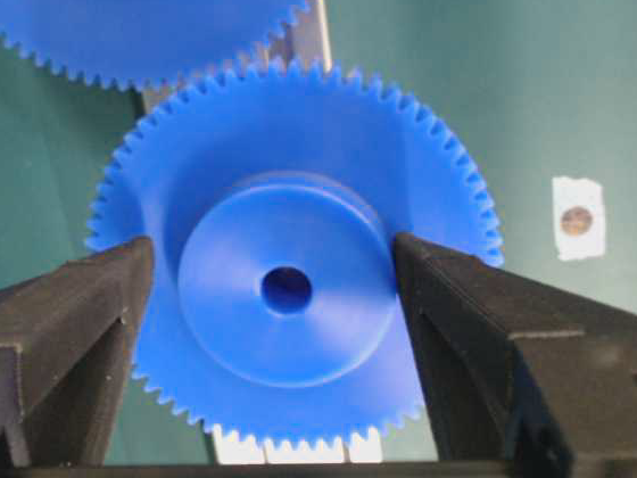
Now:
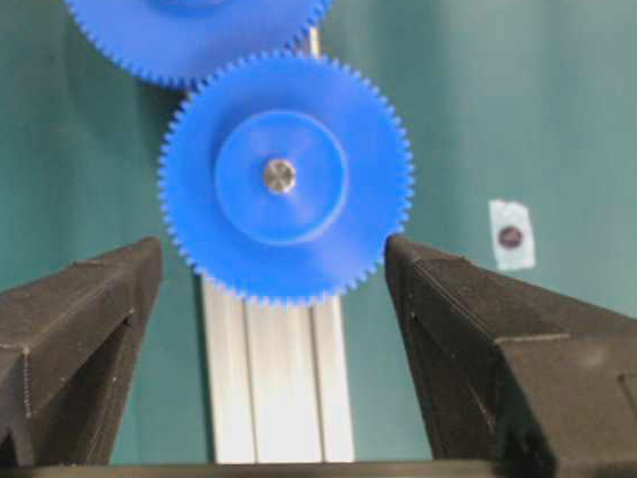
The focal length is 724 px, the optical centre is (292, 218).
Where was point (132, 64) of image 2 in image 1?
[53, 61]
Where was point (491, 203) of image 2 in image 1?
[556, 180]
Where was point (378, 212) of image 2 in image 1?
hidden
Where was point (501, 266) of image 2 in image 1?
[561, 255]
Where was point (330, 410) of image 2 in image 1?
hidden
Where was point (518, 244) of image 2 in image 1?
[586, 228]
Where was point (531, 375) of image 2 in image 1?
on the gripper
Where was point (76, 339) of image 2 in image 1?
on the gripper
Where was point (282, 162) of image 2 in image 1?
hidden
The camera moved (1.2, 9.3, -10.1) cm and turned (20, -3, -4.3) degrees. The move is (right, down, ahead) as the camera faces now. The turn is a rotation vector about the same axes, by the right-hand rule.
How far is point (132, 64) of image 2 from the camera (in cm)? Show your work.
Match in image 1: (53, 61)
Lens distortion: small
With the camera's turn undone = (53, 61) rotated by (-20, 3, 4.3) degrees = (101, 301)
Parallax in y = 301 - 64 = 237 px
Pixels from centre = 301 - 218 = 83 px
Depth = (focal length * move down - pixels from centre * move ahead) / parallax = (724 * 9.3 - 83 * (-10.1)) / 237 = (6733.2 - (-838.3)) / 237 = 7571.5 / 237 = 31.9 cm
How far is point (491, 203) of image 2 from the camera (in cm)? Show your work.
Match in image 1: (556, 180)
Lens distortion: small
With the camera's turn undone = (556, 180) rotated by (-20, 3, 4.3) degrees = (607, 465)
Parallax in y = 465 - 203 = 262 px
Pixels from centre = 465 - 218 = 247 px
Depth = (focal length * move down - pixels from centre * move ahead) / parallax = (724 * 9.3 - 247 * (-10.1)) / 262 = (6733.2 - (-2494.7)) / 262 = 9227.9 / 262 = 35.2 cm
